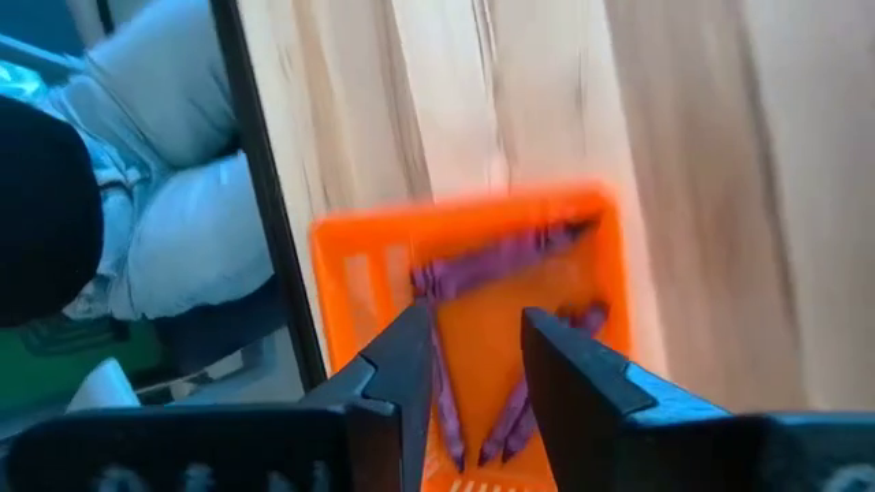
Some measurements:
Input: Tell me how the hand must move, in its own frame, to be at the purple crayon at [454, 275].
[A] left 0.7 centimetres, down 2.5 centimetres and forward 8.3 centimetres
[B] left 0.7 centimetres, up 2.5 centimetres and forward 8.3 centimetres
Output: A
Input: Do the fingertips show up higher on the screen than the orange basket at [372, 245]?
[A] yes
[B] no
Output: B
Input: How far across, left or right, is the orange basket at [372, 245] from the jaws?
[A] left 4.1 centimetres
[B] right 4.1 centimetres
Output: A
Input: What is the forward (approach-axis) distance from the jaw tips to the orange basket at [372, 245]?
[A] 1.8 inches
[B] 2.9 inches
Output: B
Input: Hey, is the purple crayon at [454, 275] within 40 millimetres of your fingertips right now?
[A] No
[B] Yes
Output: A
